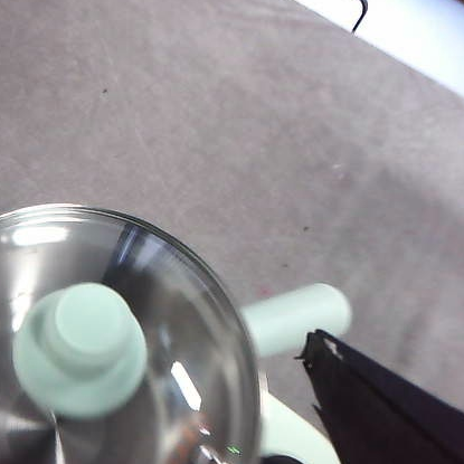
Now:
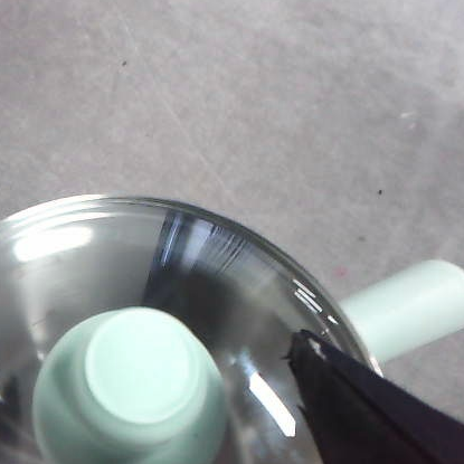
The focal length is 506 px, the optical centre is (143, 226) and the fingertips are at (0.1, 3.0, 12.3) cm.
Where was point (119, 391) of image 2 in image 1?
[76, 332]
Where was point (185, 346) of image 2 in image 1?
[121, 309]
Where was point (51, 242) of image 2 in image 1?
[31, 236]
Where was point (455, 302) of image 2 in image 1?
[331, 315]
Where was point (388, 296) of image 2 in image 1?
[282, 306]
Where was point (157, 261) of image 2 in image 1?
[114, 260]
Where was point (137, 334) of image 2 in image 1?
[91, 298]
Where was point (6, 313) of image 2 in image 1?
out of view
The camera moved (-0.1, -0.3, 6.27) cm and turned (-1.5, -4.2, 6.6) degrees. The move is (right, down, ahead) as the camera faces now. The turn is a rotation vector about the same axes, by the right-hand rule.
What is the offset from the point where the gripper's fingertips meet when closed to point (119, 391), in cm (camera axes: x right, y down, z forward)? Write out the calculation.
Same point in image 1: (76, 332)
Lens distortion: small
Without the rotation = (76, 332) rotated by (1.5, 4.2, -6.6) degrees = (125, 322)
Shift in y = 322 - 391 = -69 px
Pixels from centre = 322 - 226 = 96 px
Depth = (focal length * move down - pixels from centre * move ahead) / shift = (506 * (-0.3) - 96 * 6.27) / (-69) = (-151.8 - 601.92) / (-69) = -753.72 / (-69) = 10.9 cm
Right of the camera = (x - centre x) * depth / focal length = (119 - 143) * 10.9 / 506 = -0.5 cm
Down from the camera = (y - centre y) * depth / focal length = (391 - 226) * 10.9 / 506 = 3.6 cm
Offset = (right, down, depth) - fingertips = (-0.5, 3.6, 10.9) - (0.1, 3.0, 12.3) = (-0.6, 0.6, -1.4) cm
Between the fingers? yes
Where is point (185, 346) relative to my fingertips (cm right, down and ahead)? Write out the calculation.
Same point in image 1: (121, 309)
Lens distortion: small
Without the rotation = (121, 309) rotated by (1.5, 4.2, -6.6) degrees = (167, 295)
Shift in y = 295 - 346 = -51 px
Pixels from centre = 295 - 226 = 69 px
Depth = (focal length * move down - pixels from centre * move ahead) / shift = (506 * (-0.3) - 69 * 6.27) / (-51) = (-151.8 - 432.63) / (-51) = -584.43 / (-51) = 11.5 cm
Right of the camera = (x - centre x) * depth / focal length = (185 - 143) * 11.5 / 506 = 1.0 cm
Down from the camera = (y - centre y) * depth / focal length = (346 - 226) * 11.5 / 506 = 2.7 cm
Offset = (right, down, depth) - fingertips = (1.0, 2.7, 11.5) - (0.1, 3.0, 12.3) = (0.9, -0.3, -0.8) cm
Between the fingers? yes
